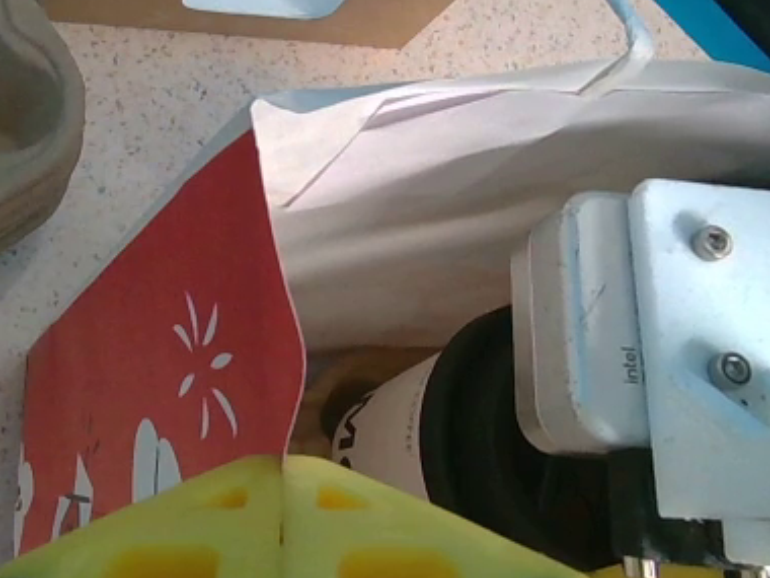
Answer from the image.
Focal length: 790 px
1. Scanning sideways across the image, starting from which edge, left or right, would the gift bag located at <152, 384> turn up later?
right
2. Which side of the image is free of the gift bag located at <152, 384>, left or right?
right
